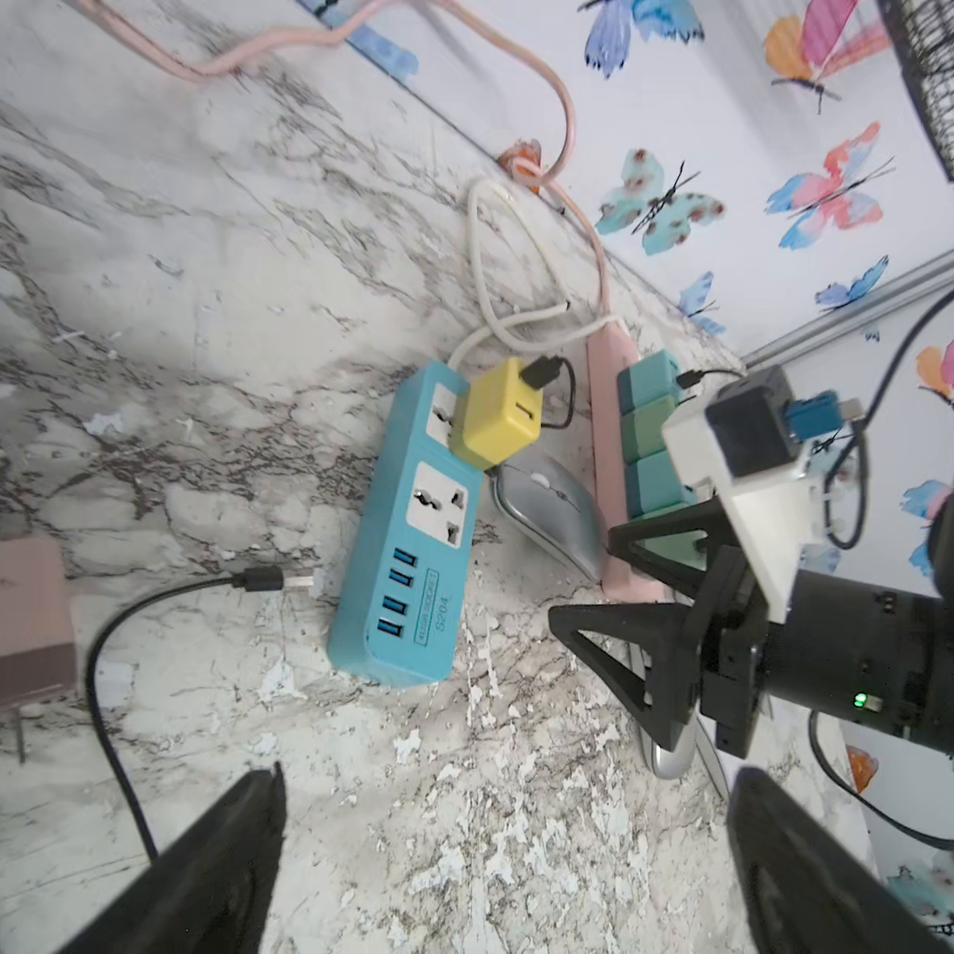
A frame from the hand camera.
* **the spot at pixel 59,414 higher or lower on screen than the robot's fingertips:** higher
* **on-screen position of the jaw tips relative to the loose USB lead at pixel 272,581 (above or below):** below
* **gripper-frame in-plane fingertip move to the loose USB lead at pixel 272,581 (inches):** left 3.7 and down 1.8
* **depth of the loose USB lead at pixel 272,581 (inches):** 8.7
